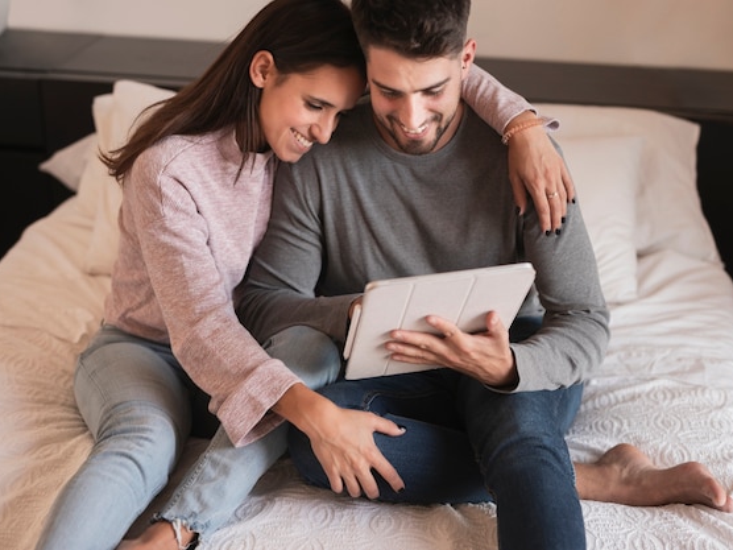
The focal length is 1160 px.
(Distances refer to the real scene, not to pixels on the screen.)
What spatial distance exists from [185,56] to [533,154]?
49.7 inches

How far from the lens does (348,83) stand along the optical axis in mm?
1651

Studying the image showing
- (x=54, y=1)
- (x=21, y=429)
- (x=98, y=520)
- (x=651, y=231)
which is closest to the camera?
(x=98, y=520)

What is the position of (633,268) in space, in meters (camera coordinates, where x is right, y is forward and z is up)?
(0.50, 2.19, 0.01)

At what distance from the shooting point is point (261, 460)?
1.60m

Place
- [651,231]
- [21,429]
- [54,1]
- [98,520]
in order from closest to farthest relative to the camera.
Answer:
1. [98,520]
2. [21,429]
3. [651,231]
4. [54,1]

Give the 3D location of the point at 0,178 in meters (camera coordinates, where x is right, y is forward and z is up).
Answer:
(-0.85, 2.70, 0.22)

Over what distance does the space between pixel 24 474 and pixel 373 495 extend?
50 centimetres

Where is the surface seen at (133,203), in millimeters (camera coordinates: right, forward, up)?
(-342, 1703, 105)

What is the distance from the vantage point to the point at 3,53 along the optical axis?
2.70m

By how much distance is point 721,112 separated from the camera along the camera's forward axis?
8.04 feet

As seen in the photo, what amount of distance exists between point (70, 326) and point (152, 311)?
313 millimetres

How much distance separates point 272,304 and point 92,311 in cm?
48

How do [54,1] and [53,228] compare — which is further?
[54,1]

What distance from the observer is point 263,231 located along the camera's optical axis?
6.02 feet

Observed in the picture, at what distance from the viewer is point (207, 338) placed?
1.62 m

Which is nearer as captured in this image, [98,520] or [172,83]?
[98,520]

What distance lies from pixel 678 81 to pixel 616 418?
1.07m

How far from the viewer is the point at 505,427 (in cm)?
155

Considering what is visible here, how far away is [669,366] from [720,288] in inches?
13.9

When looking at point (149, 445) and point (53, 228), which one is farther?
point (53, 228)

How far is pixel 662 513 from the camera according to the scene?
1578 mm

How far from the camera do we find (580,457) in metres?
1.73
